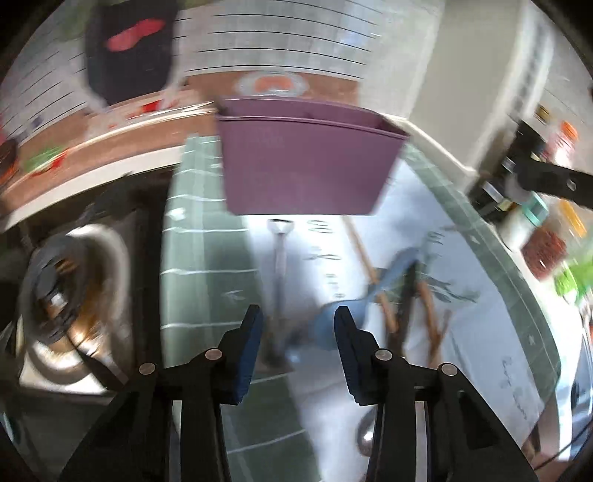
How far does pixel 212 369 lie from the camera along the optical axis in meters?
0.07

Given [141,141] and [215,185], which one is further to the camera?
[141,141]

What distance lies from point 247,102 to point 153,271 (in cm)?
19.4

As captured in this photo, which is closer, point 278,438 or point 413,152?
point 278,438

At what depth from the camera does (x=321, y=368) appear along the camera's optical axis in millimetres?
155

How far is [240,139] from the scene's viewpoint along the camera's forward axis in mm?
167

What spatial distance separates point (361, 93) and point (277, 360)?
1.499 ft

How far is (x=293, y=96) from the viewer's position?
328mm

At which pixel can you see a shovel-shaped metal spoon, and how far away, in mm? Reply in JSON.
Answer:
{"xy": [279, 267], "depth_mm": 206}

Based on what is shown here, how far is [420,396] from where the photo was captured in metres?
0.06

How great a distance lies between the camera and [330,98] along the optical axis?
0.35 metres

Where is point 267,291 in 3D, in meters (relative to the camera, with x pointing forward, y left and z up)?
(0.190, 0.025, -0.035)

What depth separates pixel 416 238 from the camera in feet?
0.85

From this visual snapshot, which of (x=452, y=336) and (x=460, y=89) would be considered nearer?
(x=452, y=336)

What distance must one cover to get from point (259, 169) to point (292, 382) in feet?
0.58

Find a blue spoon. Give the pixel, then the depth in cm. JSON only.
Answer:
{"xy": [324, 324], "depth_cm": 17.1}

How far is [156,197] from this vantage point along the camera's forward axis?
9.00 inches

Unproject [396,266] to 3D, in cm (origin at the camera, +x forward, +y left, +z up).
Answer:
(22.2, -10.3, -1.6)

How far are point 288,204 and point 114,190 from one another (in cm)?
18.5
